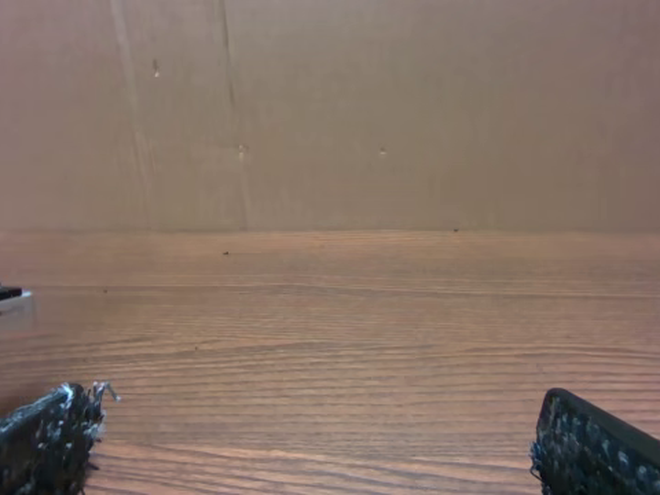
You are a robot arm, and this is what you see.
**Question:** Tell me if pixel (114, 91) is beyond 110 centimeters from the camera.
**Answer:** no

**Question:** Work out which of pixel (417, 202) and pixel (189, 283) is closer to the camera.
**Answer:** pixel (189, 283)

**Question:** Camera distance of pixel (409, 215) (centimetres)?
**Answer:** 62.5

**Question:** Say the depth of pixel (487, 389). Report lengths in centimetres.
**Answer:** 35.0

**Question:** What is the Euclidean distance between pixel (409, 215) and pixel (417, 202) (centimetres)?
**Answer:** 2.1

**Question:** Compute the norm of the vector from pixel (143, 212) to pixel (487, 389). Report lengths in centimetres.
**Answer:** 52.8

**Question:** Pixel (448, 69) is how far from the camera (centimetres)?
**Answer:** 54.1

